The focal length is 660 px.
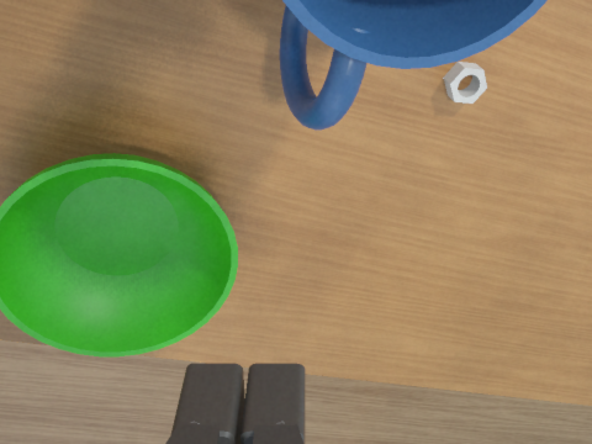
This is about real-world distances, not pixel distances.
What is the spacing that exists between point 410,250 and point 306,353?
0.09 metres

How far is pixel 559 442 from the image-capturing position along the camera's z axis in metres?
1.94

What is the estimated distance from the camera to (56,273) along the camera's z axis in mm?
302

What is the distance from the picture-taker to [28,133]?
0.897 feet

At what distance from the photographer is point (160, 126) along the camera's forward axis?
283 millimetres

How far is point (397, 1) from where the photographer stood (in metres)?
0.20

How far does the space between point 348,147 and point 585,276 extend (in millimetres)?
182

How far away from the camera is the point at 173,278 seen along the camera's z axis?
1.035 ft

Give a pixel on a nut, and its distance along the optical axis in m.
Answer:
[474,86], 0.297 m

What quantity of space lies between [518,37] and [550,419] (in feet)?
5.98

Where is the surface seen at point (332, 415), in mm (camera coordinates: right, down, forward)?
(92, 488, 1662)

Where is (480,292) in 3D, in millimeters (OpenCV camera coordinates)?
(107, 41, 376)

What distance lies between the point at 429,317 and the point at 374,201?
93 mm

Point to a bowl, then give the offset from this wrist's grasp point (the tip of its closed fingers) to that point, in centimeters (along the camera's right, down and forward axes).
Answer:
[110, 255], offset (-7.8, -1.4, 20.2)

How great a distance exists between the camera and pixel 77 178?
0.28 m

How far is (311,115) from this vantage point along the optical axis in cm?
19.7
